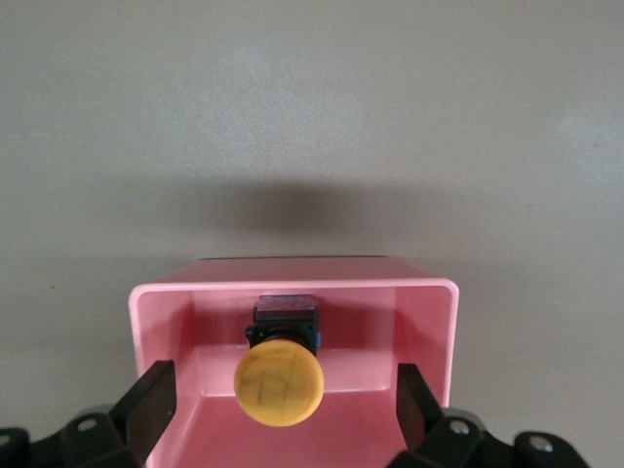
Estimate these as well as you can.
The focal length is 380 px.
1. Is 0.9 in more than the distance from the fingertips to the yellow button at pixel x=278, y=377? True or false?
true
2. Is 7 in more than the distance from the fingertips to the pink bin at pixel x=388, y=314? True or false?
true
